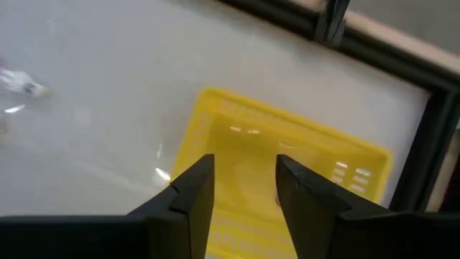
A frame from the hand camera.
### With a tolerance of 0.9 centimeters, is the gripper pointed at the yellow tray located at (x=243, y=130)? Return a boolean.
false

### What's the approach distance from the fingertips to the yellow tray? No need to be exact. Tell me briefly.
Around 11 centimeters to go.

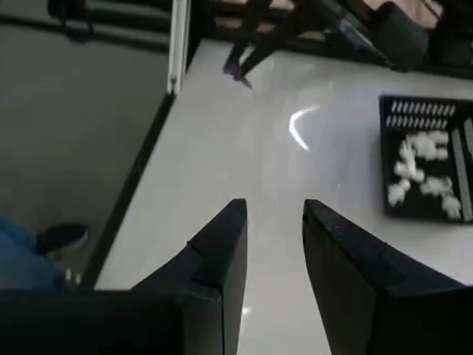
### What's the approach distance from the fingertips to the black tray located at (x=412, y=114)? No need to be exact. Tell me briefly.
Around 33 centimeters to go.

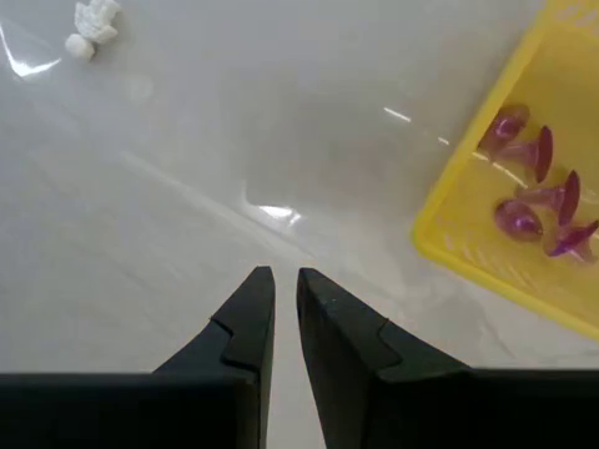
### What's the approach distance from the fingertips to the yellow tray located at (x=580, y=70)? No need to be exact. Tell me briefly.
Around 8 centimeters to go.

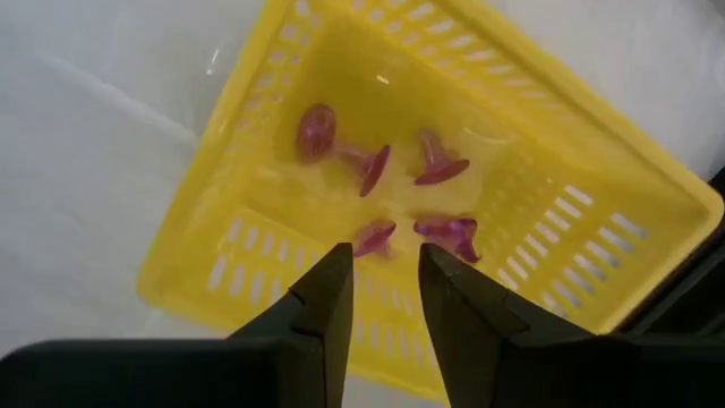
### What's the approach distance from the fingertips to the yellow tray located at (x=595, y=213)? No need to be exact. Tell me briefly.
Around 4 centimeters to go.

